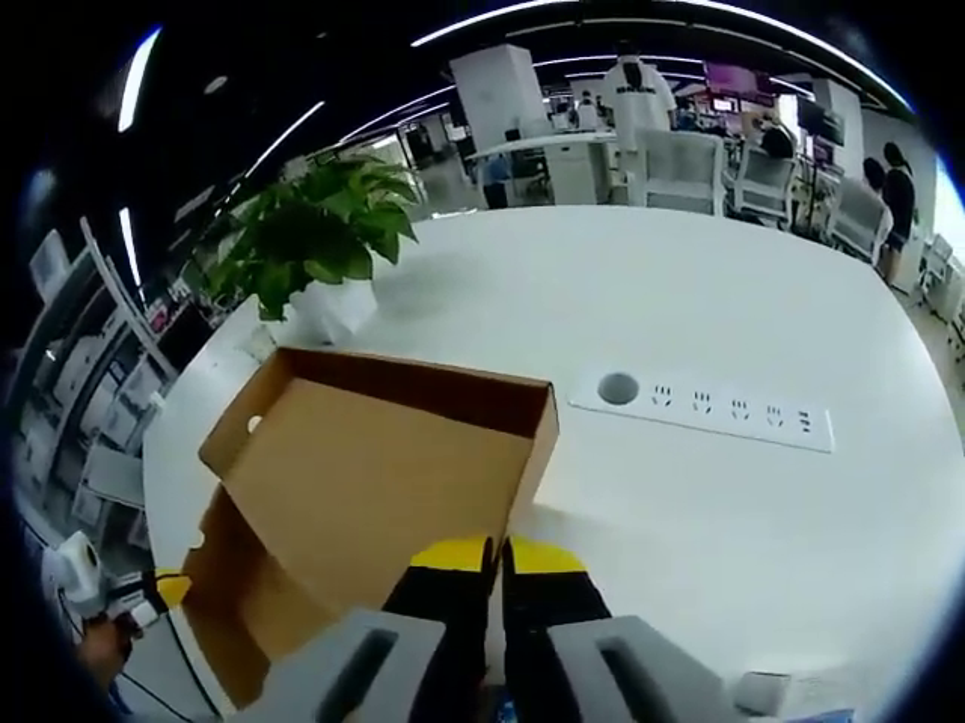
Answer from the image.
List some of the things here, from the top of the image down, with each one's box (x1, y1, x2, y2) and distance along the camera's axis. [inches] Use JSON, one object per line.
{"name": "white office chair", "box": [624, 130, 724, 215], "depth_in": 48.8}
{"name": "green potted plant", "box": [211, 157, 416, 342], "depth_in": 14.1}
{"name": "white power strip", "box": [570, 371, 834, 453], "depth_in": 10.4}

